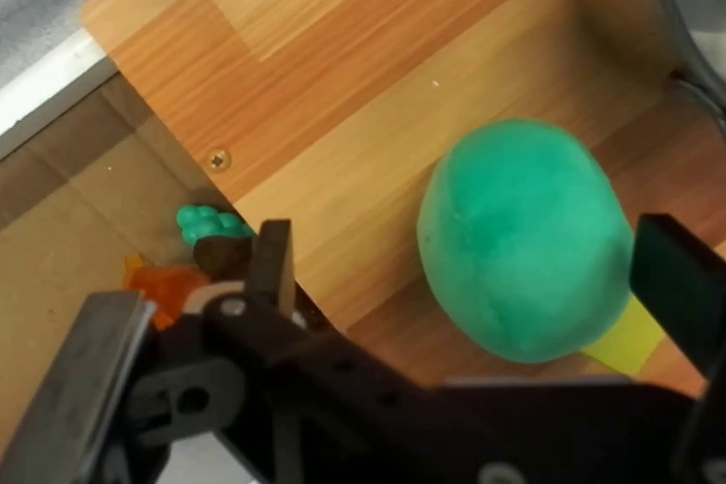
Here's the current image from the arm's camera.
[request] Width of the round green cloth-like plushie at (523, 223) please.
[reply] 2.2 inches
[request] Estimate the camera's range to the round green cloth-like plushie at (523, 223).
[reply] 6.3 inches
